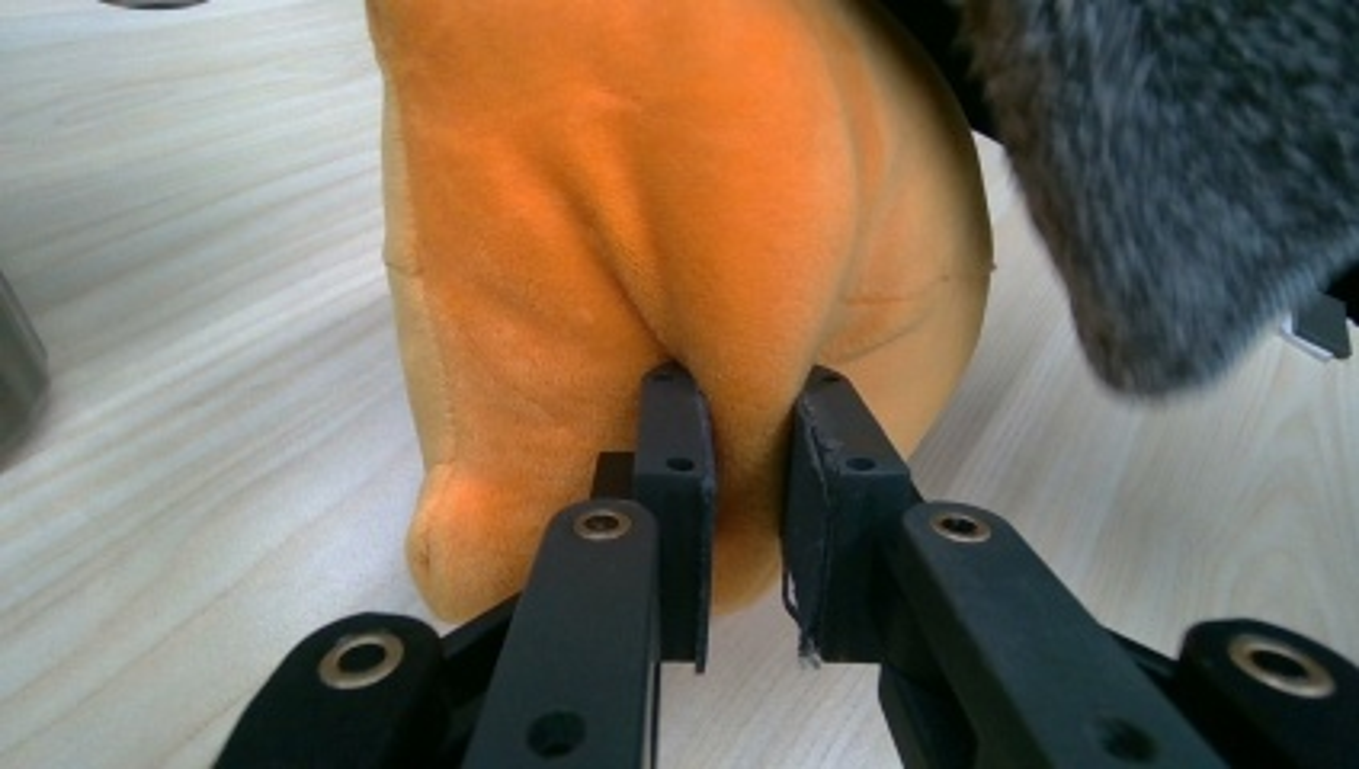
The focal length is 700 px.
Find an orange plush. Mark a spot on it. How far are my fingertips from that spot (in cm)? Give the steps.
Where the fingertips would meet: at (739, 430), depth: about 11.4 cm
Orange plush: at (681, 171), depth: about 8.6 cm
Forward = object depth - fingertip depth = 8.6 - 11.4 = -2.8 cm
Right of the fingertips: about -0.9 cm
Down from the fingertips: about -3.4 cm
Total distance = sqrt(forward^2 + right^2 + down^2) = sqrt((-2.8)^2 + (-0.9)^2 + (-3.4)^2) = 4.5 cm
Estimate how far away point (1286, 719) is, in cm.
5.1
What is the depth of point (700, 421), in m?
0.088
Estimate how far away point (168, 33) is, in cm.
26.8
